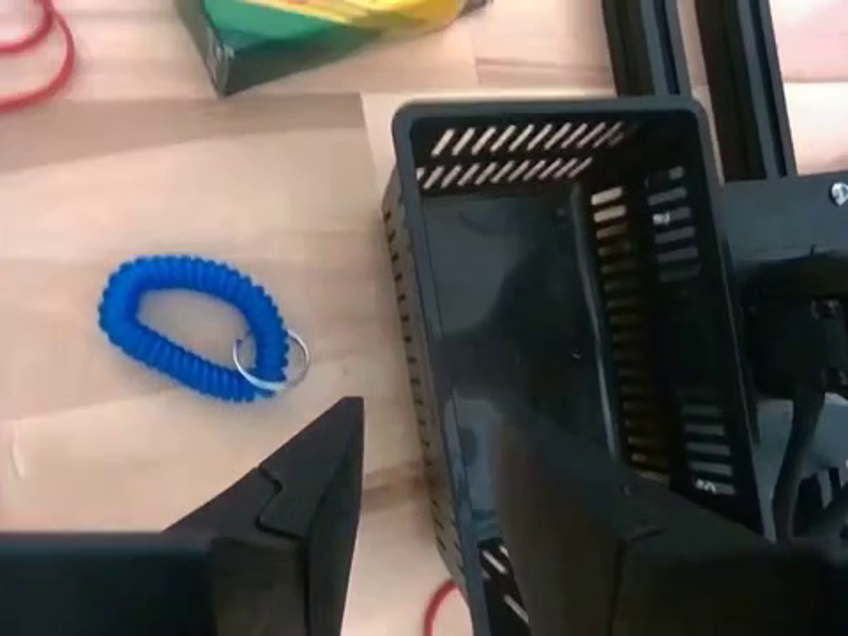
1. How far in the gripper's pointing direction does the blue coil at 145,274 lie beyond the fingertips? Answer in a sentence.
The along-axis distance from the fingertips to the blue coil at 145,274 works out to 7.0 centimetres.
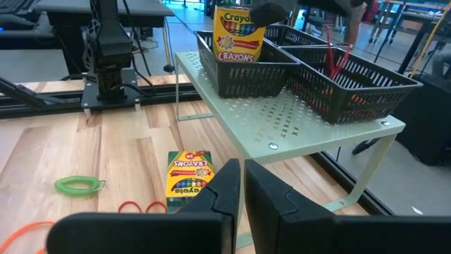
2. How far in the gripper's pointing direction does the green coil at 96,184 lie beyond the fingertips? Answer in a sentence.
The along-axis distance from the fingertips to the green coil at 96,184 works out to 19.8 centimetres.
